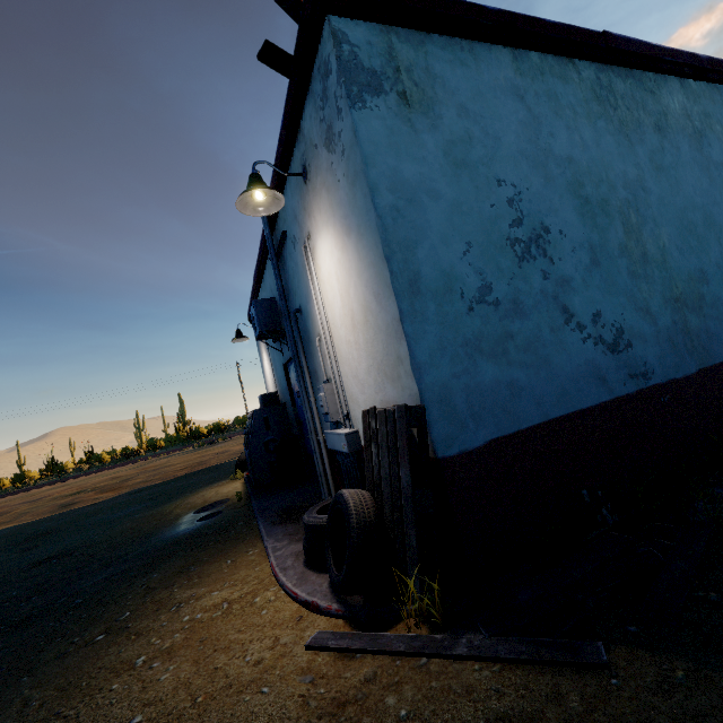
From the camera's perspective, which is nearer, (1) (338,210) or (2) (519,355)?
(2) (519,355)

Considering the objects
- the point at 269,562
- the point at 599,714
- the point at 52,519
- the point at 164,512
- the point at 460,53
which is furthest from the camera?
the point at 52,519

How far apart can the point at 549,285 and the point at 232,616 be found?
3.56 m

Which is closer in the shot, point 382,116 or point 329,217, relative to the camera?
point 382,116

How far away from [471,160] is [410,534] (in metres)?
2.74

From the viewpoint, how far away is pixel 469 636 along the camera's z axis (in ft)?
6.13

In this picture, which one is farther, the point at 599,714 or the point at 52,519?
the point at 52,519

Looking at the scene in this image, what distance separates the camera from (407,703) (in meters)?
1.61

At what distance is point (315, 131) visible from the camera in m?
3.15

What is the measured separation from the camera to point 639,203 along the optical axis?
137 inches

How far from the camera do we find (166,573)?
4055 mm

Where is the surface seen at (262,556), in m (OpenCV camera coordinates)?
(-1.02, 2.01, 3.72)

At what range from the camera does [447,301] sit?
2523 mm

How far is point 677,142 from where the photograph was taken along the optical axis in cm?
388

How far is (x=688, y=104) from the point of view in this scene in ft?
13.4

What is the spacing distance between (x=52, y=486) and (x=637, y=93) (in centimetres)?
3522

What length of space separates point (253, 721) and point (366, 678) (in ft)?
1.82

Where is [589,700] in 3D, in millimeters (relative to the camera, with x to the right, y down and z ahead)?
(907, 1353, 1440)

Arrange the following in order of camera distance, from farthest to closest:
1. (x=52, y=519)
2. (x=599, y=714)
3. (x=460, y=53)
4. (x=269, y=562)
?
(x=52, y=519) → (x=269, y=562) → (x=460, y=53) → (x=599, y=714)

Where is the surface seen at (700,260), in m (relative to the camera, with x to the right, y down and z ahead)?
(3.45, -1.03, 3.68)

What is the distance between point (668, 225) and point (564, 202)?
1379 mm

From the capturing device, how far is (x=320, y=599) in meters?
2.55

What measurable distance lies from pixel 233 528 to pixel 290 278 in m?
3.60
